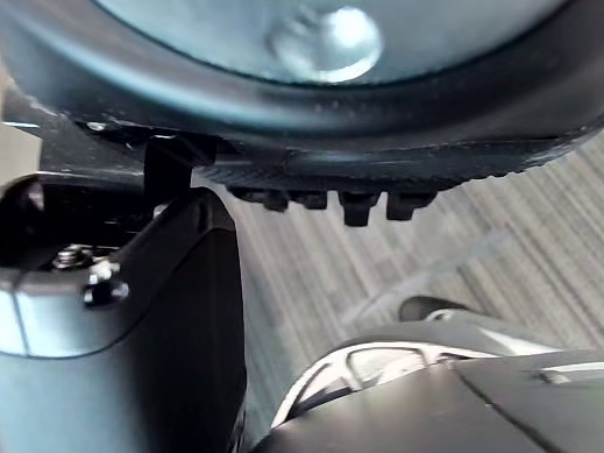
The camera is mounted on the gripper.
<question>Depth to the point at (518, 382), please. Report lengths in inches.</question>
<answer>Approximately 3.3 in.</answer>
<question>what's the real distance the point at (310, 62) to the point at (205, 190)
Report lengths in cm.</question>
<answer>About 3.4 cm apart.</answer>
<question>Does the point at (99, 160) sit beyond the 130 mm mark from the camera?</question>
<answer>No</answer>
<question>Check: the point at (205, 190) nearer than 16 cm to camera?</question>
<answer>Yes</answer>
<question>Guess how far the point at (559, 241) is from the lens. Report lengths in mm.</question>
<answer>About 480 mm from the camera.</answer>
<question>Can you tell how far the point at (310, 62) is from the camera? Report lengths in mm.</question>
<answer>Depth: 49 mm.</answer>
